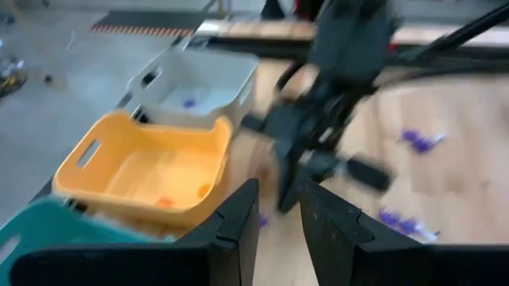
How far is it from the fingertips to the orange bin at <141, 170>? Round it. Estimated at 14 inches.
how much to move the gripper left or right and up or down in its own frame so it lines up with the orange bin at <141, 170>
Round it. Shift 7 inches to the left and 5 inches down.
